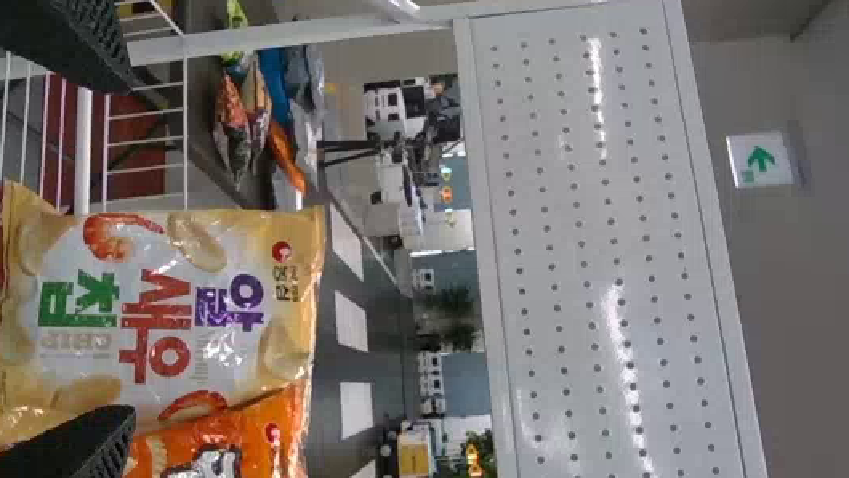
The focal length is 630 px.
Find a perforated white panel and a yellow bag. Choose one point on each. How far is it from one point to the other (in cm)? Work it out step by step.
Perforated white panel: pixel (617, 316), depth: about 47.9 cm
Yellow bag: pixel (154, 307), depth: about 45.5 cm
Offset in the image plane: about 34.3 cm
Depth offset = 47.9 - 45.5 = 2.4 cm
Straight-line distance = sqrt(offset in the image plane^2 + depth offset^2) = sqrt(34.3^2 + 2.4^2) = 34.4 cm
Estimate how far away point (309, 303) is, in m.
0.509
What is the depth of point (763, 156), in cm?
239.7
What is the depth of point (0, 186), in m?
0.459
